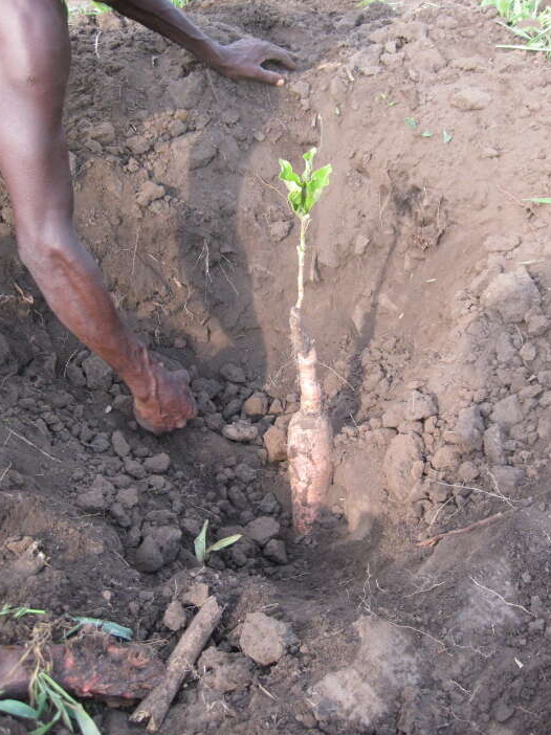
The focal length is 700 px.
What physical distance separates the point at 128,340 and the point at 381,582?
1.25 metres

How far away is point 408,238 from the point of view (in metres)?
3.43

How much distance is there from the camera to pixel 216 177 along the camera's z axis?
141 inches

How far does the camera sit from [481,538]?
7.43 feet

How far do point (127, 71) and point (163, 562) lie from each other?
99.6 inches

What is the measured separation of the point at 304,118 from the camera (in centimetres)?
373

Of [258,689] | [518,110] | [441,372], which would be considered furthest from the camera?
[518,110]

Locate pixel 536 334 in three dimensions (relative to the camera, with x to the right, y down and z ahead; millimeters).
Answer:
(999, -126, 2701)

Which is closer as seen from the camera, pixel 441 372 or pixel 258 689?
pixel 258 689

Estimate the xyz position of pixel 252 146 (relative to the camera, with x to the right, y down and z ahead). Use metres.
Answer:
(-0.12, -1.16, 3.68)

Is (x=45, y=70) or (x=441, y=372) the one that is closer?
(x=45, y=70)

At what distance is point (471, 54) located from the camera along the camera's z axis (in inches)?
143

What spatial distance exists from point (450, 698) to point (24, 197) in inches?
76.8

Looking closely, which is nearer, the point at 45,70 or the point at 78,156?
the point at 45,70

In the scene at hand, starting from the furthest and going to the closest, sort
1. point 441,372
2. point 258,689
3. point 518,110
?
1. point 518,110
2. point 441,372
3. point 258,689

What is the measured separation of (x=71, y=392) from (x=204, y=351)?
0.73 m

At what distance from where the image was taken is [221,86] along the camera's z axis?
12.1 ft

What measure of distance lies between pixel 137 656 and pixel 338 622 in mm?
596

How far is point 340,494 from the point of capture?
288 centimetres

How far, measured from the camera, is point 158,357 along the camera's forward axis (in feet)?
10.8

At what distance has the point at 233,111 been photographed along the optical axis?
3671mm

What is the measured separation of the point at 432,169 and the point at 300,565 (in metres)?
1.94

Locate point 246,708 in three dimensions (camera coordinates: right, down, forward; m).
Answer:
(-0.08, 0.90, 1.85)
